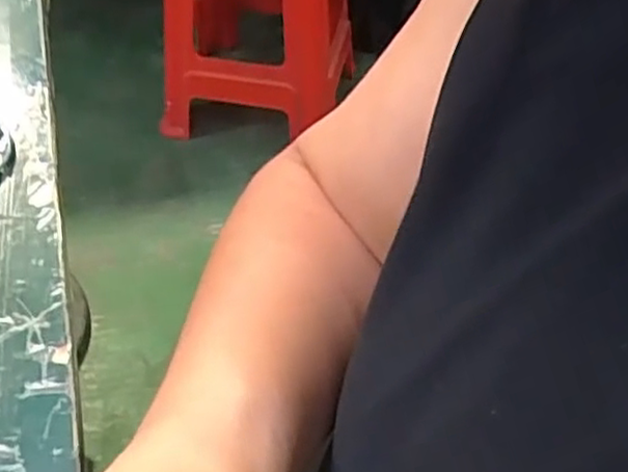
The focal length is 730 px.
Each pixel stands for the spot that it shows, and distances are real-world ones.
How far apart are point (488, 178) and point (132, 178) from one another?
138.9cm

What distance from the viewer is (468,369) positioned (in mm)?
183

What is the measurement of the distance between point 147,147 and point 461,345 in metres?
1.482

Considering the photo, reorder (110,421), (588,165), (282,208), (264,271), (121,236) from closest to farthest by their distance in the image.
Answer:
1. (588,165)
2. (264,271)
3. (282,208)
4. (110,421)
5. (121,236)

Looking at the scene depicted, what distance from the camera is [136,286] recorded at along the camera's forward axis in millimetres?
1282

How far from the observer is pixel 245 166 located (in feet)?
4.832

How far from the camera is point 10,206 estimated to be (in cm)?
39.8

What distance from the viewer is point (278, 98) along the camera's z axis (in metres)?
1.461

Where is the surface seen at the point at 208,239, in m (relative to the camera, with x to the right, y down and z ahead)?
(-0.201, 0.007, 1.365)

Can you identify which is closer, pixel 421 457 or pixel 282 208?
pixel 421 457

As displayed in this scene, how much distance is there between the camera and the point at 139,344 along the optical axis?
1.202 metres

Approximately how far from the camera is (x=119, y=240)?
4.419ft

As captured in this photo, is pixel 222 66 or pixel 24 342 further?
pixel 222 66

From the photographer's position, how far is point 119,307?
1241mm

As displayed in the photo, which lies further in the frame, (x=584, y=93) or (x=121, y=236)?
(x=121, y=236)

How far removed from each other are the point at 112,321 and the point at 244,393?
1.067 metres

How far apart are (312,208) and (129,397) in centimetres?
87.9

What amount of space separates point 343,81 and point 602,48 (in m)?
1.447

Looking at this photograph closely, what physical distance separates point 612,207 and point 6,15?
1.605 ft

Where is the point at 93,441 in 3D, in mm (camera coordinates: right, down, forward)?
(-323, 300, 1050)

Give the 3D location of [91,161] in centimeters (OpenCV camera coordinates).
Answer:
(-46.7, -15.6, 150.6)

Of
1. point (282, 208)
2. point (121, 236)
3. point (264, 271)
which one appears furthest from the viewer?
point (121, 236)

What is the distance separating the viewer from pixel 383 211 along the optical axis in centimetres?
29.2
